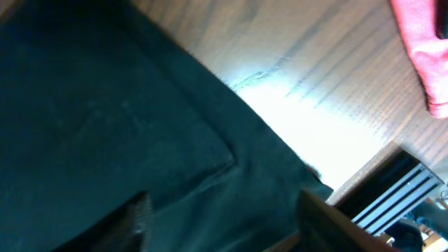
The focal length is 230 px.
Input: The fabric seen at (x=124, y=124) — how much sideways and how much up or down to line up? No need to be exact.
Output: left: 67 millimetres / up: 6 millimetres
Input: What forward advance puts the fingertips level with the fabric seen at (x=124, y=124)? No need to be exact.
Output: 71 millimetres
